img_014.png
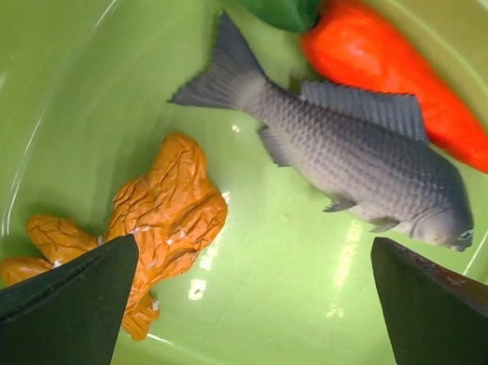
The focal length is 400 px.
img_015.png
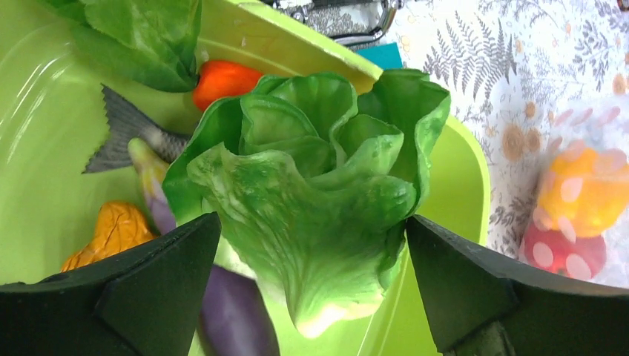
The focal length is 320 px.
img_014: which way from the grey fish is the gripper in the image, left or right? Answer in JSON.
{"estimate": "left"}
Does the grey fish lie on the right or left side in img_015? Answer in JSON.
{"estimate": "left"}
